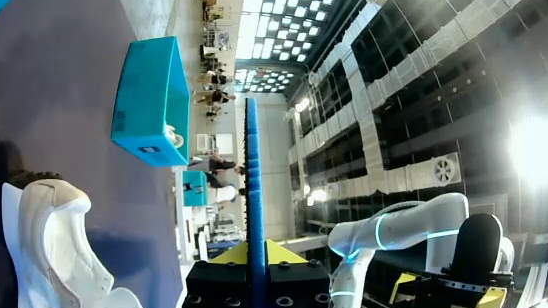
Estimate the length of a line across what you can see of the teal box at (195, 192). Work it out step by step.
True span ≈ 27.0 cm
Opposite edges: (195, 171), (195, 205)
Span in the image = 205 - 171 = 34 px
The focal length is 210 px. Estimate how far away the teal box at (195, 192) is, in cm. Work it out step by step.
Depth = focal length × true span / span in the image = 210 × 27.0 / 34 = 166.8 cm
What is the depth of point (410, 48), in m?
3.30
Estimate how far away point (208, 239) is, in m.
4.65
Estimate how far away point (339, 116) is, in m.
5.76
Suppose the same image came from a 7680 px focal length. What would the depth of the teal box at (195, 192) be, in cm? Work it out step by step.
Depth = focal length × true span / span in the image = 7680 × 27.0 / 34 = 6098.8 cm
